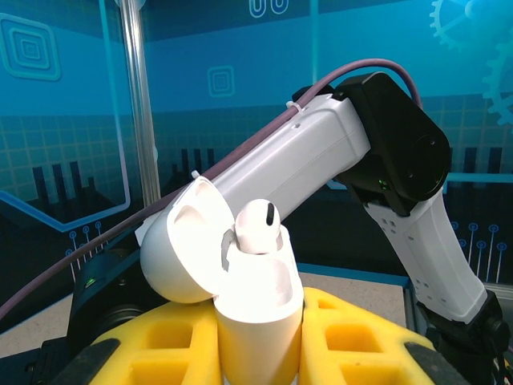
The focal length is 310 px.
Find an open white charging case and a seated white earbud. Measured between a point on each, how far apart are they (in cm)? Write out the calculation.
Open white charging case: pixel (256, 296), depth: about 7.0 cm
Seated white earbud: pixel (256, 228), depth: about 9.0 cm
Difference in the image plane: about 1.3 cm
Depth difference = 9.0 - 7.0 = 2.0 cm
Straight-line distance = sqrt(difference in the image plane^2 + depth difference^2) = sqrt(1.3^2 + 2.0^2) = 2.4 cm
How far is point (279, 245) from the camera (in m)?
0.09
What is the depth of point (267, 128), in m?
0.24
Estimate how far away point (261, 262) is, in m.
0.08
